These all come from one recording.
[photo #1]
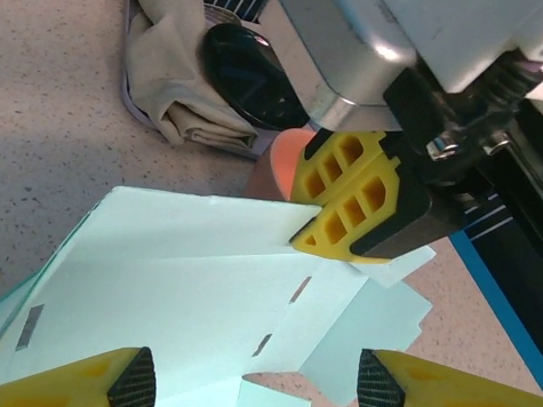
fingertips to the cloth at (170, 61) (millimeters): 358
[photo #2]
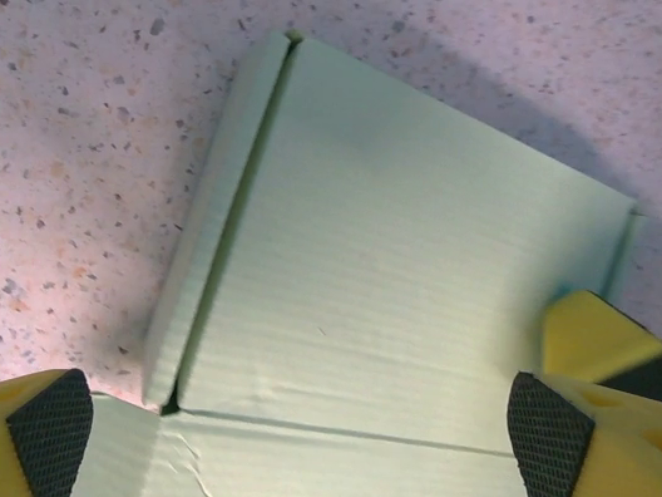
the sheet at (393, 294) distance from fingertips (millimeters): 60
